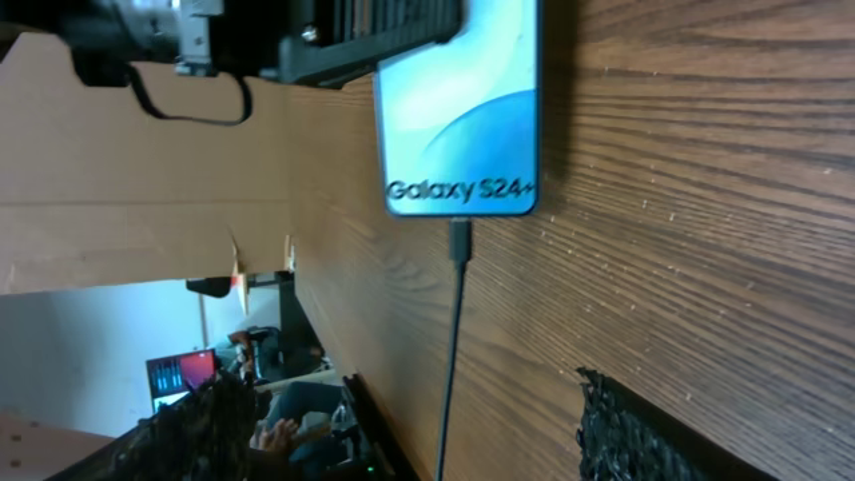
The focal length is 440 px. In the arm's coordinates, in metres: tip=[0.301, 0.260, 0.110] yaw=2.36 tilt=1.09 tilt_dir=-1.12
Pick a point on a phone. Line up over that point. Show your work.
Phone: at (456, 87)
Spot straight below the gripper: (725, 317)
Error right in the picture ≈ -0.093 m
Error up in the picture ≈ 0.089 m
Picture right, in the arm's axes = (cos(yaw), sin(yaw)) = (cos(2.36), sin(2.36)) = (-0.710, 0.704)
Picture up, in the arm's axes = (-sin(yaw), cos(yaw)) = (-0.704, -0.710)
Move = error right * picture right + error up * picture up = -0.093 * (-0.710, 0.704) + 0.089 * (-0.704, -0.710) = (0.003, -0.129) m
New position = tip + move = (0.301, 0.260) + (0.003, -0.129) = (0.304, 0.131) m
Length of the move = sqrt(0.003^2 + (-0.129)^2) = 0.129 m
Lined up before moving (within 0.02 m)? 0.129 >= 0.02, so no
